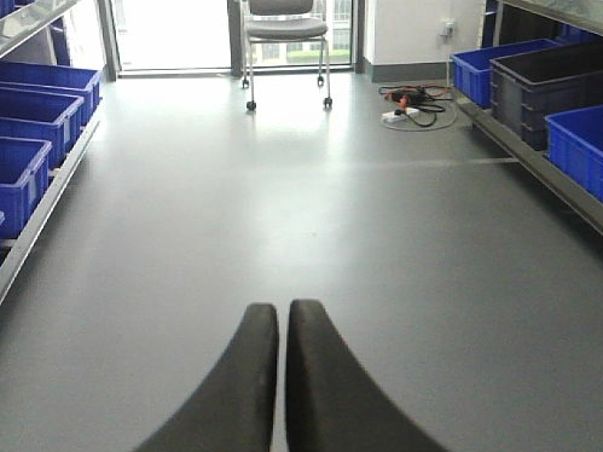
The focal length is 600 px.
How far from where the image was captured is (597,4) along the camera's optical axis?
1.71 meters

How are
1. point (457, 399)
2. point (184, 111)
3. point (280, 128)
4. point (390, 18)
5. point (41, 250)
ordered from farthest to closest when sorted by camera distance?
point (390, 18), point (184, 111), point (280, 128), point (41, 250), point (457, 399)

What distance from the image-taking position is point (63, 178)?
204.7 centimetres

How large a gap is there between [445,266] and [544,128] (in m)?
0.68

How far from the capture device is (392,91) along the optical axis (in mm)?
3483

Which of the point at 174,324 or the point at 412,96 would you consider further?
the point at 412,96

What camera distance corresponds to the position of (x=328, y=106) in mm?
3350

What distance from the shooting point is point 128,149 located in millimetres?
2833

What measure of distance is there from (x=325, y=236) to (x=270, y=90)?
1.85 meters

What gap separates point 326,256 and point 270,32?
5.884 feet

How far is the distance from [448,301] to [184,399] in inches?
31.06

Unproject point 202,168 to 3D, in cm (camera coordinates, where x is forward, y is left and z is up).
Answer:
(262.0, 43.9, 25.4)

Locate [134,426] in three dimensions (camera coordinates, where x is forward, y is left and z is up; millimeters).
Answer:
(1340, 368, -440)

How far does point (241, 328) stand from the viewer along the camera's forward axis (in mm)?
101

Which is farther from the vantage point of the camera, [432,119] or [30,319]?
[432,119]

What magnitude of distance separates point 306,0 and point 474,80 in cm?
136.3

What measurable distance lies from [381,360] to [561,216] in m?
1.02

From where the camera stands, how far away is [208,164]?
8.684ft

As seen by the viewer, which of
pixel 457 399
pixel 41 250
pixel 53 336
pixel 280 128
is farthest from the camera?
pixel 280 128

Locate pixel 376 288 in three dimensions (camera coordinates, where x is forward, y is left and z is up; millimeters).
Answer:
(1797, -223, -185)

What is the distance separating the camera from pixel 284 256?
1957 mm

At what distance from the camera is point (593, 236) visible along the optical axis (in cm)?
201.2
